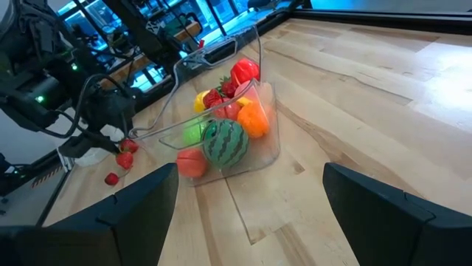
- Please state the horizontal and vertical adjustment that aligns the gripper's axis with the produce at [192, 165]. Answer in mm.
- Left 67 millimeters, down 95 millimeters
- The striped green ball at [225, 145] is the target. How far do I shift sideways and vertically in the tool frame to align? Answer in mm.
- Left 23 millimeters, down 59 millimeters
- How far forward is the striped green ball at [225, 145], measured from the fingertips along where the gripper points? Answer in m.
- 0.169 meters
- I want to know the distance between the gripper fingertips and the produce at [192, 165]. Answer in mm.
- 219 millimeters
